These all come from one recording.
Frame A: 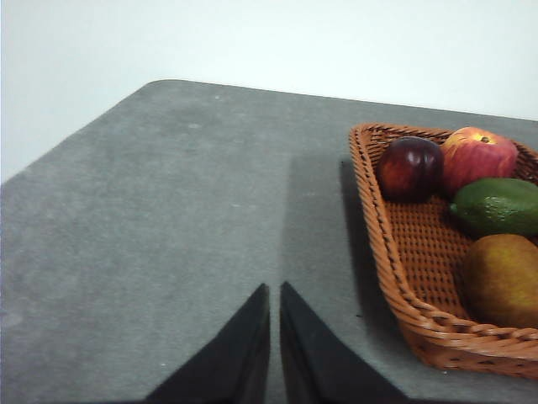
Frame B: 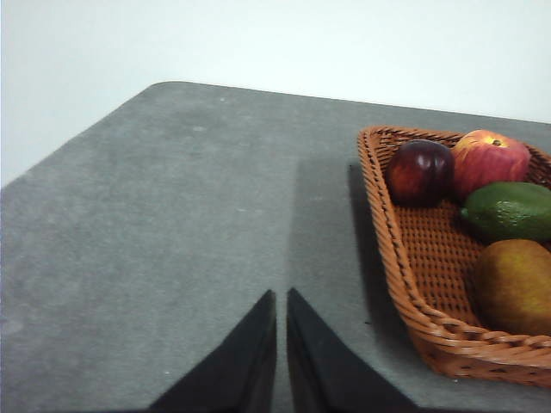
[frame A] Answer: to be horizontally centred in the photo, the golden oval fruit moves left.
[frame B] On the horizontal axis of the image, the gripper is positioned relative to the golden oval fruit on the left.
